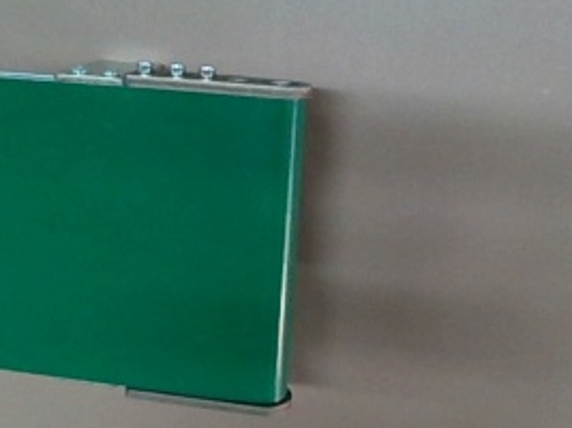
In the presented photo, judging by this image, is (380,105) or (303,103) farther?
(380,105)

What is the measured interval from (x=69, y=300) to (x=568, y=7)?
0.916 feet

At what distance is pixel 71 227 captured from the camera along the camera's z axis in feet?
1.293

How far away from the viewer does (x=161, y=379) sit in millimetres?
409

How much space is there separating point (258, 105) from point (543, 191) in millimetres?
159

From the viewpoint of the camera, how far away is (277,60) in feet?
1.402

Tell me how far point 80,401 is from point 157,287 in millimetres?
149

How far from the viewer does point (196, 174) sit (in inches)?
14.91

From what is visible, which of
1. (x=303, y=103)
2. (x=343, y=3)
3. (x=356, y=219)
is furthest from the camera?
(x=356, y=219)

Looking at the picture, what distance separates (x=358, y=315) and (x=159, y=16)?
193mm

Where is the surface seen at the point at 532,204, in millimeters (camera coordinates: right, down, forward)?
(127, -5, 427)

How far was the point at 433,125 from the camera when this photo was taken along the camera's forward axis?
16.68 inches

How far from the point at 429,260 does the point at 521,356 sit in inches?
2.94

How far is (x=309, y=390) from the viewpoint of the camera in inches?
18.76

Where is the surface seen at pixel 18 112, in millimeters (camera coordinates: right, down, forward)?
(-123, -47, 383)

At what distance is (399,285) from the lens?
0.450m

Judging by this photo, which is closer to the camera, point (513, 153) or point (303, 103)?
point (303, 103)

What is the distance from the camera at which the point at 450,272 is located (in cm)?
44.4

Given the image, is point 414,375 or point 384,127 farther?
point 414,375

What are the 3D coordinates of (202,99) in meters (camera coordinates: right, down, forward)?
(-0.037, -0.050, 0.368)

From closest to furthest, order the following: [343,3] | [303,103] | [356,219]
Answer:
[303,103] < [343,3] < [356,219]

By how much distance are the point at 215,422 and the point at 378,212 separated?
164 millimetres

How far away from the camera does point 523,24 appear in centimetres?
40.3
